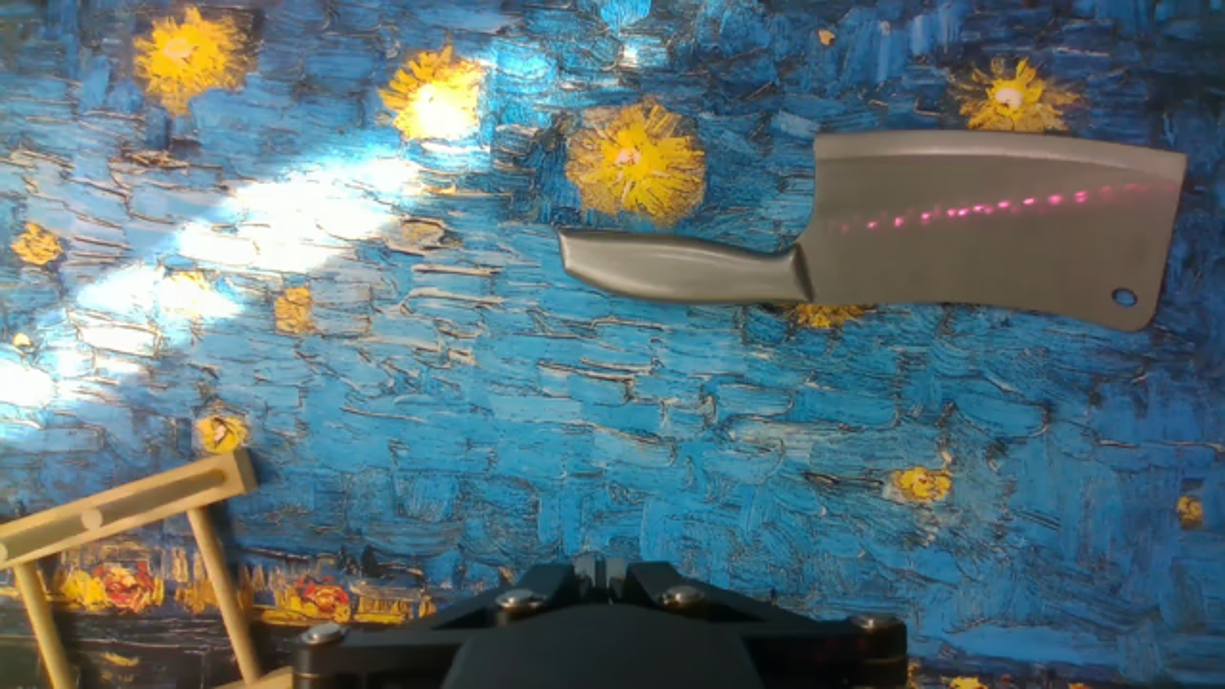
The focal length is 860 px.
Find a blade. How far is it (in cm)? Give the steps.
Location: (1019, 221)
Endpoints: (815, 209), (1167, 239)
Span in pixels = sqrt((1167 - 815)**2 + (239 - 209)**2) = 353 px
True span ~ 16.5 cm
Depth = focal length * true span / span in pixels = 860 * 16.5 / 353 = 40.2 cm
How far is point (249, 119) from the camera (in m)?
0.43
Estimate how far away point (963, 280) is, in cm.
41.2
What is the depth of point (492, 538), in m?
0.43
